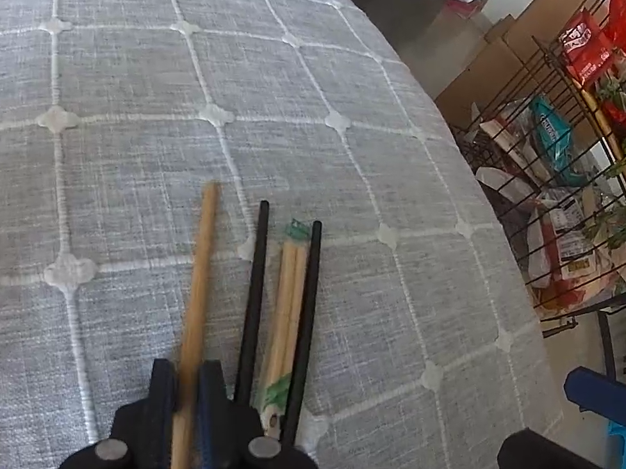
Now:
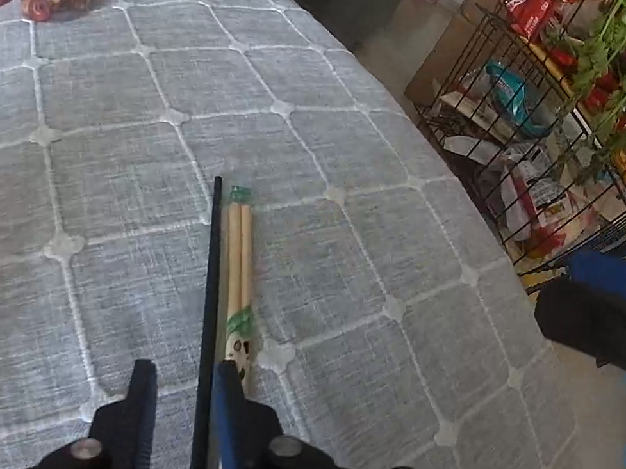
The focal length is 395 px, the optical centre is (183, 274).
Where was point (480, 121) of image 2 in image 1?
[517, 158]
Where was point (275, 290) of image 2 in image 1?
[315, 349]
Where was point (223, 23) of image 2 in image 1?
[276, 11]
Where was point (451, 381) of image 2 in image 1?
[471, 456]
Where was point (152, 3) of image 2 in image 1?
out of view
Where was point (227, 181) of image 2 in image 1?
[274, 207]
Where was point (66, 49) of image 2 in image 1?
[94, 15]
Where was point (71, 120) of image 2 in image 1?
[91, 103]
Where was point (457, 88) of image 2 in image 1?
[496, 117]
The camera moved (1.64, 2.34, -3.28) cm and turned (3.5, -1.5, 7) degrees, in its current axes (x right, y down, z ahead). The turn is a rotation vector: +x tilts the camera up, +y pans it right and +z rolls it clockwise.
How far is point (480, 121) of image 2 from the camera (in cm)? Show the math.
In image 1: (517, 158)
Lens distortion: too large to triangulate
Estimated depth ≈ 35.9 cm
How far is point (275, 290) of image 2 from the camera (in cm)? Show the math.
In image 1: (315, 349)
Lens distortion: too large to triangulate
Estimated depth ≈ 17.0 cm
